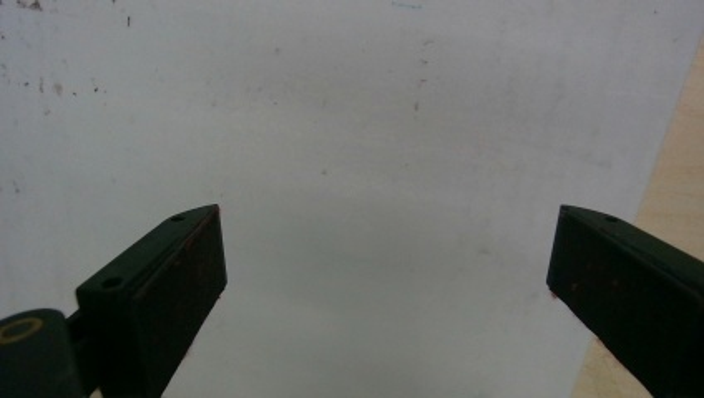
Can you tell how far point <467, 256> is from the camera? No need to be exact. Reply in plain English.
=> The estimated depth of point <467, 256> from the camera is 20 centimeters.
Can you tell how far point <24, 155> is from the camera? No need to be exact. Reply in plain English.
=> The estimated depth of point <24, 155> from the camera is 22 centimeters.
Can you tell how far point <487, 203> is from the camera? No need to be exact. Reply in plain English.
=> The estimated depth of point <487, 203> from the camera is 19 centimeters.
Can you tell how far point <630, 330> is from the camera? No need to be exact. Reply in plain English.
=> The estimated depth of point <630, 330> from the camera is 7 centimeters.
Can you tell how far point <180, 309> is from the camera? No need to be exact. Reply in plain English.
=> The estimated depth of point <180, 309> from the camera is 7 centimeters.
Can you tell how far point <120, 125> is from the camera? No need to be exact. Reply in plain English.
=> The estimated depth of point <120, 125> from the camera is 21 centimeters.
